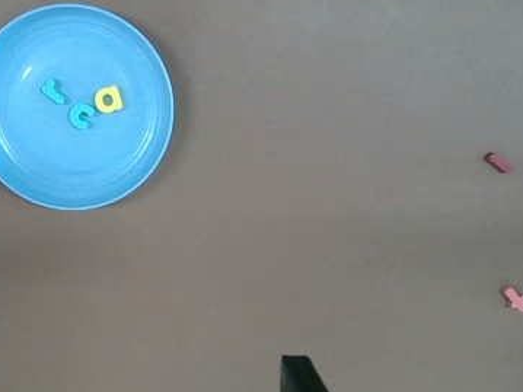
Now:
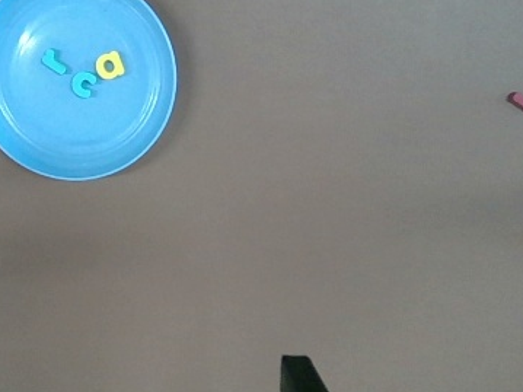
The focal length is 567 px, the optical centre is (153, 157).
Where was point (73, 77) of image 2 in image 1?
[71, 108]
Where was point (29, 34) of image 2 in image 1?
[31, 63]
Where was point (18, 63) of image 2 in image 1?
[17, 91]
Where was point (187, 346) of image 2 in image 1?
[164, 380]
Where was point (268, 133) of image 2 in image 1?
[258, 175]
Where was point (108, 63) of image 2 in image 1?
[107, 97]
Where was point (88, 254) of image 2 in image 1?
[72, 283]
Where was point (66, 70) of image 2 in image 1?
[65, 101]
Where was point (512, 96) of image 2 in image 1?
[488, 156]
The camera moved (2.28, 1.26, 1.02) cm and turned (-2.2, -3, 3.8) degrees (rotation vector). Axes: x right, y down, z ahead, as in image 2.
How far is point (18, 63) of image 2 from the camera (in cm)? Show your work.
In image 1: (17, 91)
Lens distortion: small
Without the rotation = (17, 91) rotated by (2.2, 3, -3.8) degrees = (43, 78)
Disparity in x = 43 − 18 = 25 px
Pixels from centre = 43 − 153 = -110 px
Depth = (focal length × move right − pixels from centre × move ahead) ÷ disparity = (567 × 2.28 − (-110) × 1.02) ÷ 25 = (1292.76 − (-112.2)) ÷ 25 = 1404.96 ÷ 25 = 56.2 cm
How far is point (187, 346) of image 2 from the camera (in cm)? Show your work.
In image 1: (164, 380)
Lens distortion: small
Without the rotation = (164, 380) rotated by (2.2, 3, -3.8) degrees = (207, 354)
Disparity in x = 207 − 187 = 20 px
Pixels from centre = 207 − 153 = 54 px
Depth = (focal length × move right − pixels from centre × move ahead) ÷ disparity = (567 × 2.28 − 54 × 1.02) ÷ 20 = (1292.76 − 55.08) ÷ 20 = 1237.68 ÷ 20 = 61.9 cm
